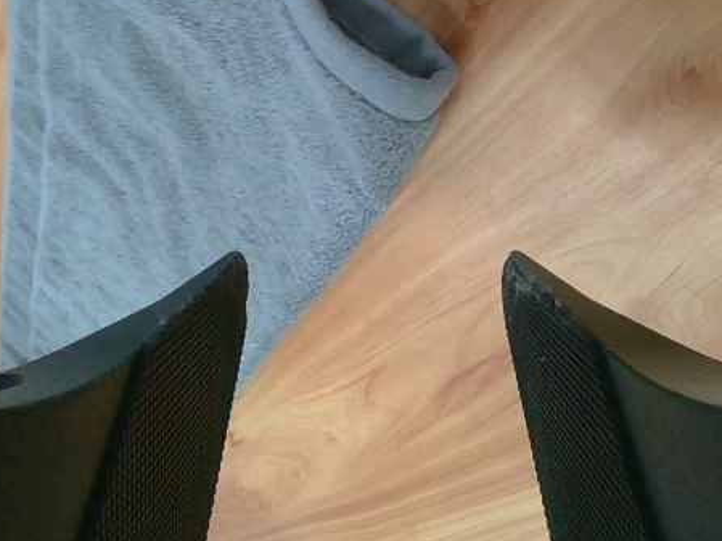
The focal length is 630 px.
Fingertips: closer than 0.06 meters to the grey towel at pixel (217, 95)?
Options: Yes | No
No
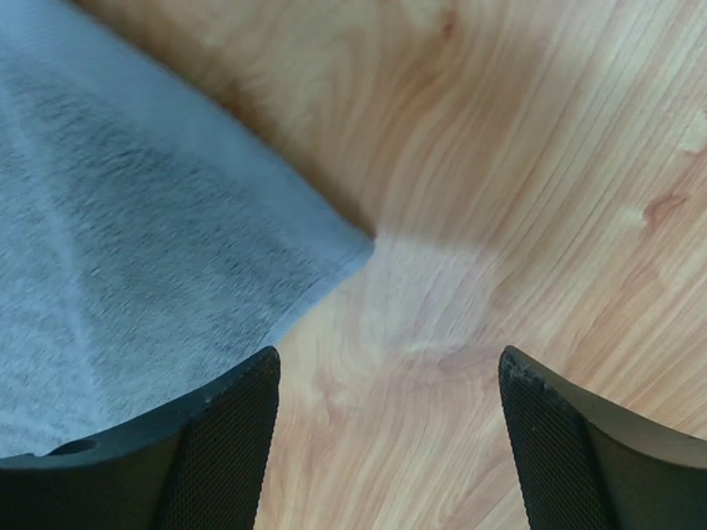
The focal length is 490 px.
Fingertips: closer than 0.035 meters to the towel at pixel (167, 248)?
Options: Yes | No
No
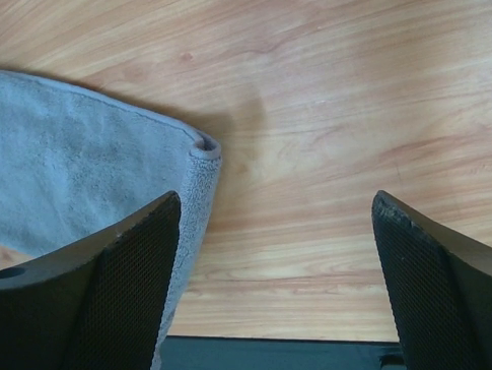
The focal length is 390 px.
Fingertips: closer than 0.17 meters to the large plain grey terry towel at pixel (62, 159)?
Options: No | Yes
No
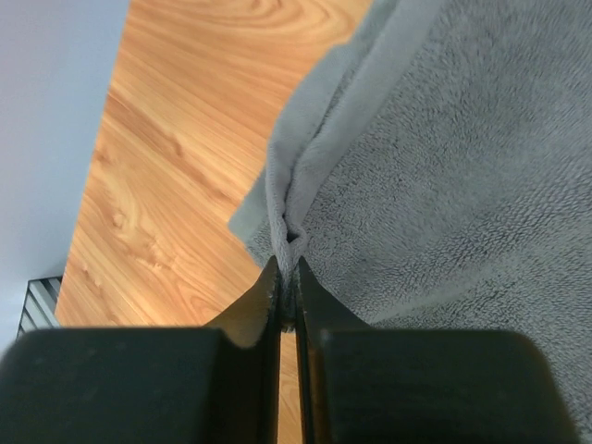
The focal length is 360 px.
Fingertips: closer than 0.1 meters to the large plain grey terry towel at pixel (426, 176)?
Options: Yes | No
Yes
